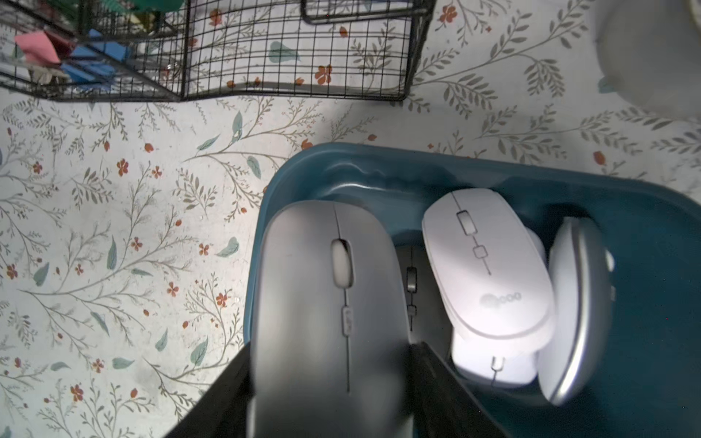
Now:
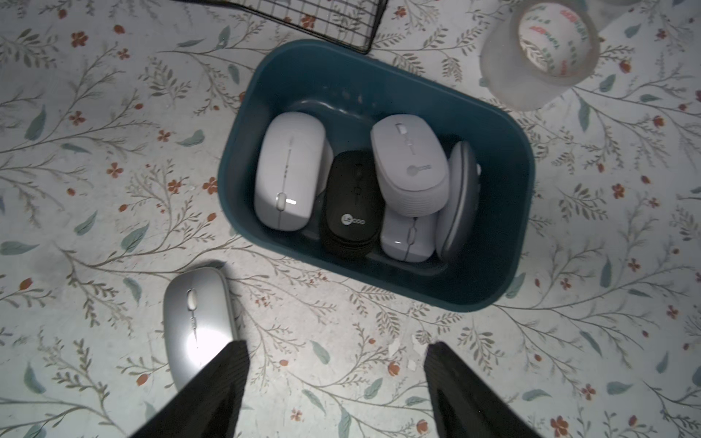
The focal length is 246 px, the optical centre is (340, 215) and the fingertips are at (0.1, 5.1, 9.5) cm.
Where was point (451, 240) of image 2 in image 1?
[567, 386]
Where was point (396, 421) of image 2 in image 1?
out of view
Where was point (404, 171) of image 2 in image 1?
[477, 302]
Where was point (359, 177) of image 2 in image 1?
[413, 290]
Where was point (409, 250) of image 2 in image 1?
[497, 377]
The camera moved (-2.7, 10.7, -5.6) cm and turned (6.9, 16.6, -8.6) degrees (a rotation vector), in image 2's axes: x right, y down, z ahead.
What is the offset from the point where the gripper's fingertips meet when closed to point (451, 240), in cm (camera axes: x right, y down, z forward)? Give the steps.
Match in image 1: (567, 386)
Lens distortion: small
Without the rotation = (567, 386) rotated by (-6.9, -16.6, 8.6) degrees = (449, 422)
Disparity in y = 422 − 240 = 182 px
Pixels from centre = 422 − 215 = 207 px
Depth = (focal length × move down − pixels from centre × move ahead) / disparity = (246 × 10.7 − 207 × (-5.6)) / 182 = (2632.2 − (-1159.2)) / 182 = 3791.4 / 182 = 20.8 cm
Right of the camera = (x − centre x) × depth / focal length = (451 − 340) × 20.8 / 246 = 9.4 cm
Down from the camera = (y − centre y) × depth / focal length = (240 − 215) × 20.8 / 246 = 2.1 cm
Offset = (right, down, depth) − fingertips = (9.4, 2.1, 20.8) − (0.1, 5.1, 9.5) = (9.3, -3.0, 11.3) cm
Between the fingers? no
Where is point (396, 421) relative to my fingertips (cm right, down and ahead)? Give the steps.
Match in image 1: out of view, so can't triangulate
Depth by eye ≈ 23.6 cm
Right of the camera ≈ 5.4 cm
Down from the camera ≈ 18.6 cm
Offset = (right, down, depth) − fingertips = (5.4, 18.6, 23.6) − (0.1, 5.1, 9.5) = (5.3, 13.5, 14.1) cm
Between the fingers? no
